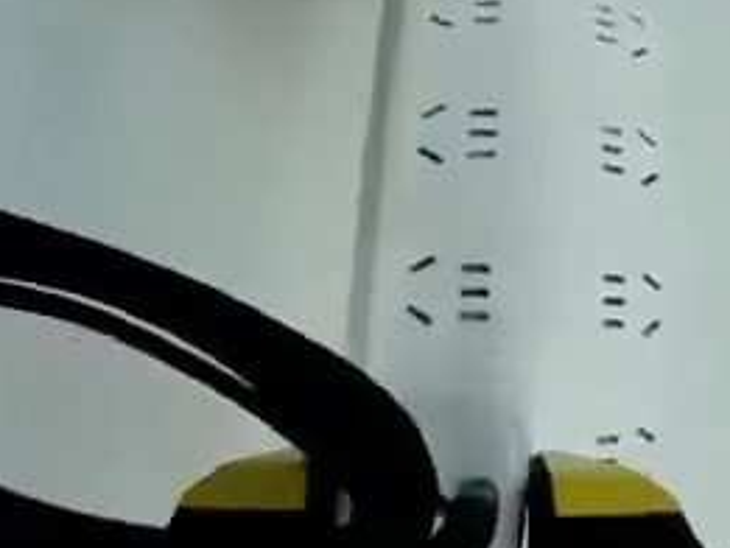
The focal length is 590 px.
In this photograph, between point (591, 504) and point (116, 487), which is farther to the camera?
point (116, 487)

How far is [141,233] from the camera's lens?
189 mm

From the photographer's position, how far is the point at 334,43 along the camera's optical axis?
0.201 m

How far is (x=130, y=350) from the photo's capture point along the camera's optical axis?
183mm

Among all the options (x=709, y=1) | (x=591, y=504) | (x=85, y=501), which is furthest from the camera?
(x=709, y=1)

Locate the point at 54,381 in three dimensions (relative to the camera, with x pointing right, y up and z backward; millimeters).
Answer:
(-106, -39, -180)

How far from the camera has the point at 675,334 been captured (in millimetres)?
189

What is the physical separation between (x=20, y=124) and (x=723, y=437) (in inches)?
11.18

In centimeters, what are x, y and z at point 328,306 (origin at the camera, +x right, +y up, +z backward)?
(-1.2, -1.0, -18.7)

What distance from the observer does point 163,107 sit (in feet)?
0.641

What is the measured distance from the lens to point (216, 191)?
0.628ft

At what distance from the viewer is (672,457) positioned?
0.181m

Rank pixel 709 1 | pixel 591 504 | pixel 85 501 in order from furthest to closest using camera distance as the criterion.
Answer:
pixel 709 1
pixel 85 501
pixel 591 504

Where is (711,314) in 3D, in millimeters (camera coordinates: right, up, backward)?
(125, -18, -189)

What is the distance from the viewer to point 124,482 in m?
0.176

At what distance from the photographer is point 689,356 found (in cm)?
18.7

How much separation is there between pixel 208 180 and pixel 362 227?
0.054 metres

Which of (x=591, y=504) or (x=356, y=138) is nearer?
(x=591, y=504)

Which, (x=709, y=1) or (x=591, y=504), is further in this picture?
(x=709, y=1)

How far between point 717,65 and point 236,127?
0.194 m

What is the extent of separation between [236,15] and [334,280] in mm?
105

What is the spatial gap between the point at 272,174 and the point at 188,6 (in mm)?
77

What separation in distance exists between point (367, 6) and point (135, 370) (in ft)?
0.498
